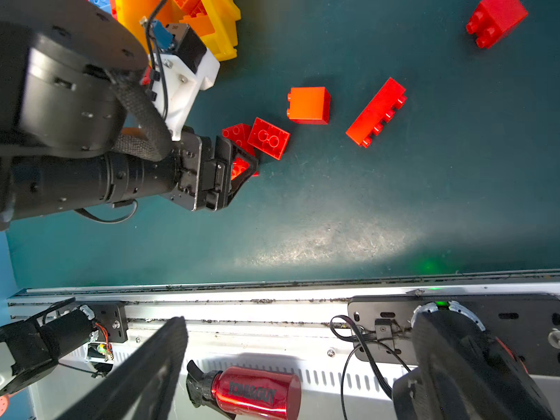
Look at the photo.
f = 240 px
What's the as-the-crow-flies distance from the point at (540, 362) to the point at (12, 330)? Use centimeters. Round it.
Straight line: 65 centimeters.
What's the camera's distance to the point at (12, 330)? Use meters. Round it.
0.37 meters.
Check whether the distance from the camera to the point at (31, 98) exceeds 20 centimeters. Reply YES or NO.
NO
